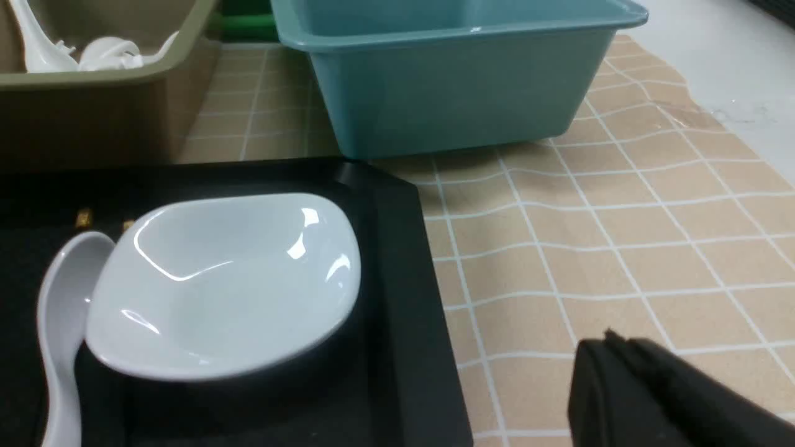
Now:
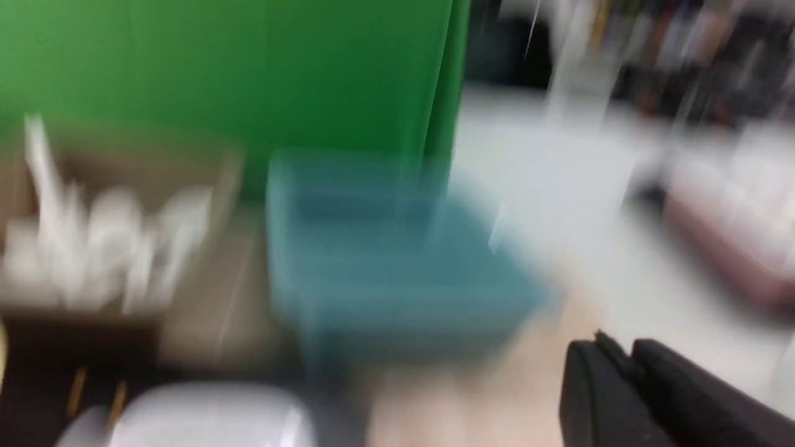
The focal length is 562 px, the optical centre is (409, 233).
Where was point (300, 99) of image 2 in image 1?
out of view
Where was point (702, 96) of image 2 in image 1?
out of view
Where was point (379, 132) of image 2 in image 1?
out of view
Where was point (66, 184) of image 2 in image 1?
out of view
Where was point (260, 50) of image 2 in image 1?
out of view
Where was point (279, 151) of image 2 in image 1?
out of view
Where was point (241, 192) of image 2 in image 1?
out of view
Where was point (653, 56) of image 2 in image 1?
out of view
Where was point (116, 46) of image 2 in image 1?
out of view
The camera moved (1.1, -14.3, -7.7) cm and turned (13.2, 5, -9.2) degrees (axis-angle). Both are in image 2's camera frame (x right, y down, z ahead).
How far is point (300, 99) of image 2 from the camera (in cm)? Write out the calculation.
Same point in image 1: out of view, so can't triangulate
Estimated depth: about 65.8 cm
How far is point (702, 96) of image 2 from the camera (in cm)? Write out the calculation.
Same point in image 1: out of view, so can't triangulate
Estimated depth: about 291.3 cm
